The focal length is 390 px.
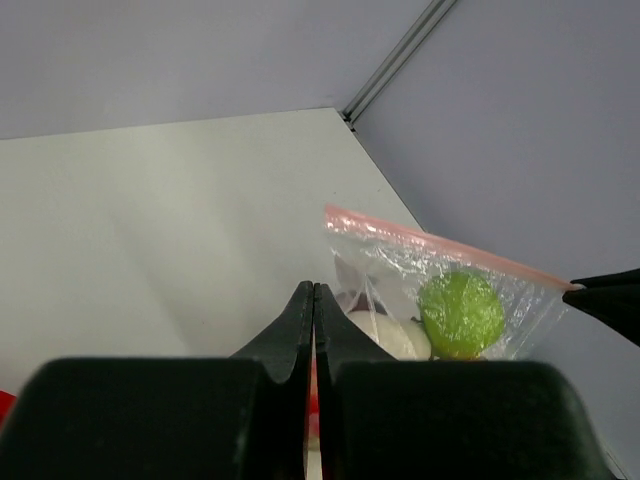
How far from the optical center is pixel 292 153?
70.1 centimetres

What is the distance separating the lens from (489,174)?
76.4 centimetres

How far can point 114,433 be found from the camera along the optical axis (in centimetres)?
3.0

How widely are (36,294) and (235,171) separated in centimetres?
31.3

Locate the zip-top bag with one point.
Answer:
[395,271]

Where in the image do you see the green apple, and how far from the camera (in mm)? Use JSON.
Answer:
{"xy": [460, 313], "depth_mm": 349}

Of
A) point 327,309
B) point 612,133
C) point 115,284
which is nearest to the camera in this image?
point 327,309

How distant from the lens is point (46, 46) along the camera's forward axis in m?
0.373

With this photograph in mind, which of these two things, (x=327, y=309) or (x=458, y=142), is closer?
(x=327, y=309)

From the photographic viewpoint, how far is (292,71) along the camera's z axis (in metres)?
0.648

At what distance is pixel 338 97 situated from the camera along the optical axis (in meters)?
0.830

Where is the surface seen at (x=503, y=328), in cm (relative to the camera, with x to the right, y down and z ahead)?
(17.1, 8.0, 36.3)

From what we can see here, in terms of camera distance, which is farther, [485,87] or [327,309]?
[485,87]

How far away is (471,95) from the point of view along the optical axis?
2.424ft

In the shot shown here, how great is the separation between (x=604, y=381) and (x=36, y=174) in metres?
0.983

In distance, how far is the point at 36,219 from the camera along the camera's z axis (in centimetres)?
41.0

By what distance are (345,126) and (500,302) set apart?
1.949ft

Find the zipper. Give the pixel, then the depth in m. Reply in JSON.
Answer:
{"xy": [440, 245], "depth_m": 0.321}

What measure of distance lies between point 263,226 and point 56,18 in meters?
0.328

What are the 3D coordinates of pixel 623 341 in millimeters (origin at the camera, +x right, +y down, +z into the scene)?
(549, 178, 700)
